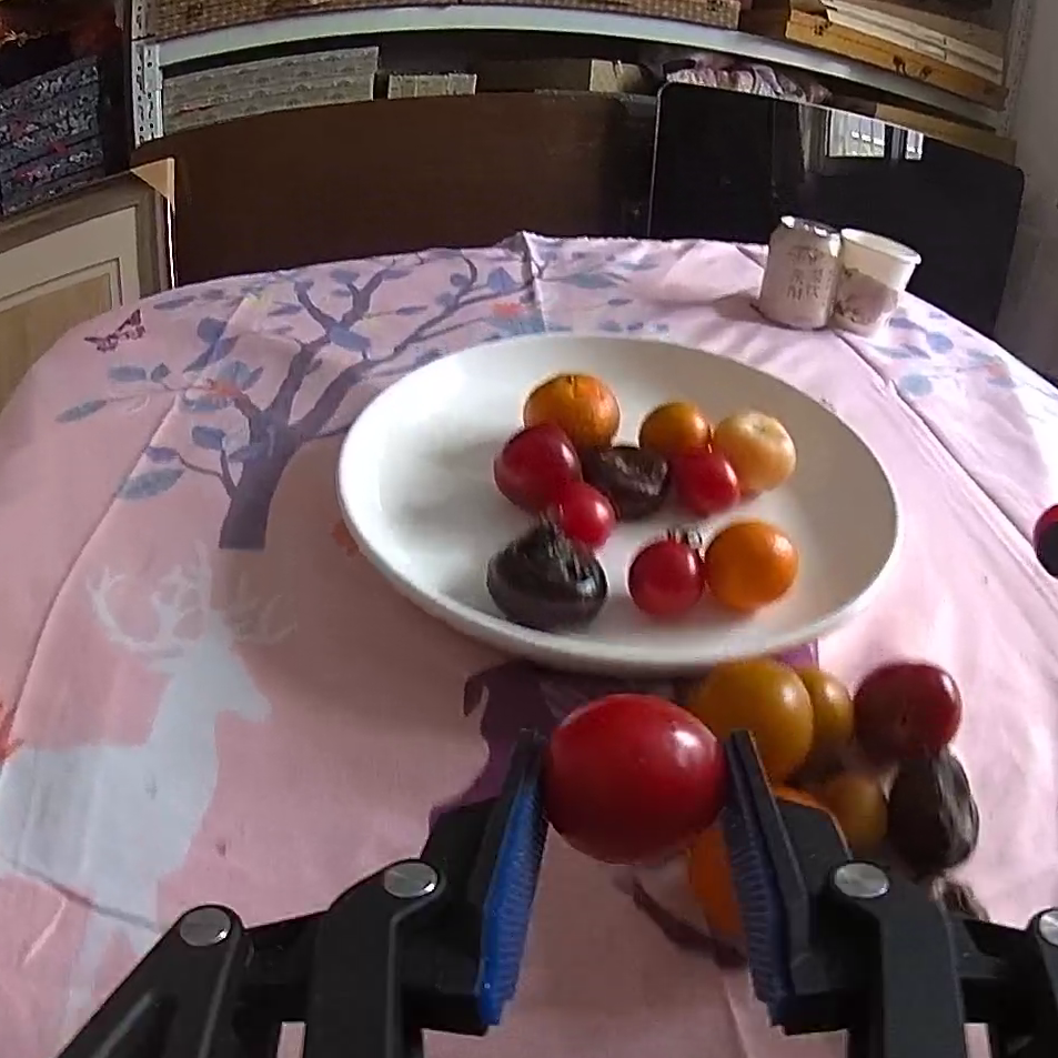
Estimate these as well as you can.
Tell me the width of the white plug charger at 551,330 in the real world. Not in view.
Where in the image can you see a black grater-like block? No black grater-like block in this image.
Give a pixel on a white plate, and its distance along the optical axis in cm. 410,510, 29.3 centimeters
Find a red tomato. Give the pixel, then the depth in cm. 634,776, 10.3 centimeters
